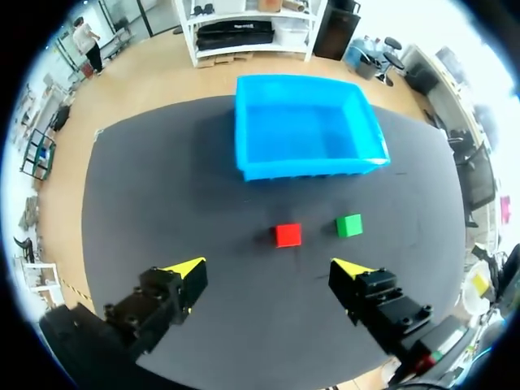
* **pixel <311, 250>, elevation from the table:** 0.0 in
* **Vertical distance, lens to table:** 10.0 in
